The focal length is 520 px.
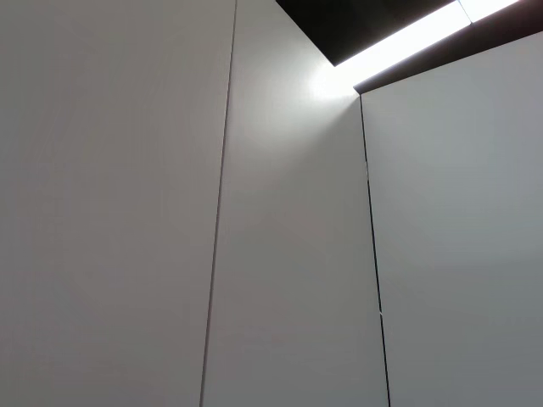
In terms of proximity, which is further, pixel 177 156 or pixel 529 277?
pixel 529 277

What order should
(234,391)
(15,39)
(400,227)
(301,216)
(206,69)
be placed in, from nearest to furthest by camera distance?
(15,39), (234,391), (206,69), (301,216), (400,227)

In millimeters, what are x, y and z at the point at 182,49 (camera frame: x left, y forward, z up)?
(103, 647, 195)

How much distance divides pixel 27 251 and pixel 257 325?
30.1 centimetres

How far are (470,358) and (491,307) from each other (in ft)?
0.285

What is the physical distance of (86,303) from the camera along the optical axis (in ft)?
1.418

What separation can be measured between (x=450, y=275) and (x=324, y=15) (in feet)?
7.111

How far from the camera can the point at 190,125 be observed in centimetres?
61.8

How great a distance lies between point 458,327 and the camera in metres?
0.849

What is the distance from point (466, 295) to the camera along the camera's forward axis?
33.78 inches

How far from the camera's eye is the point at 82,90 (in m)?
0.493

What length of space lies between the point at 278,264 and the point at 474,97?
0.545 metres

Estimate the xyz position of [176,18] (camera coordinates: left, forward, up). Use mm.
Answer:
(112, 652, 235)

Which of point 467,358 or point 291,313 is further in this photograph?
point 467,358

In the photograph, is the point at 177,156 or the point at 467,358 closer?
the point at 177,156

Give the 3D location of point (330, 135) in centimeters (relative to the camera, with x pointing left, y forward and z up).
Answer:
(-12.3, 98.2, 13.4)

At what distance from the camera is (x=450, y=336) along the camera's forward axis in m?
0.853

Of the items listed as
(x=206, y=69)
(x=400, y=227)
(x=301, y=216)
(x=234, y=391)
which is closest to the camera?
(x=234, y=391)

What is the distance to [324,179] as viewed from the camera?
2.968 ft

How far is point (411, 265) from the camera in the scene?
0.951 m

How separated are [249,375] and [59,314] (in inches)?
9.78

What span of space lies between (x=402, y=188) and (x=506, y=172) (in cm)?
19.9

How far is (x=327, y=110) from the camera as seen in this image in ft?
3.275
